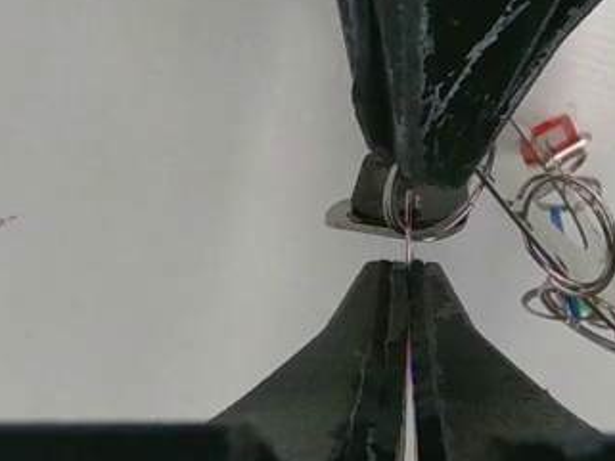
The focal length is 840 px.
What is the depth value of the spot at pixel (22, 372)?
A: 17.1 inches
B: 37.2 inches
Answer:
A
Looking at this photo, what's the depth of the spot at pixel (297, 134)?
A: 6.7 inches
B: 14.2 inches
Answer:
B
Say the depth of the spot at pixel (184, 293).
A: 15.7 inches
B: 11.0 inches
Answer:
A
which of the spot at pixel (447, 257) and the spot at pixel (376, 23) does the camera see from farther away
A: the spot at pixel (447, 257)
B: the spot at pixel (376, 23)
Answer:
A
If you measured straight from the spot at pixel (22, 372) to the spot at pixel (403, 113) with a ruler, what would you get?
A: 14.4 inches
B: 9.1 inches
Answer:
A
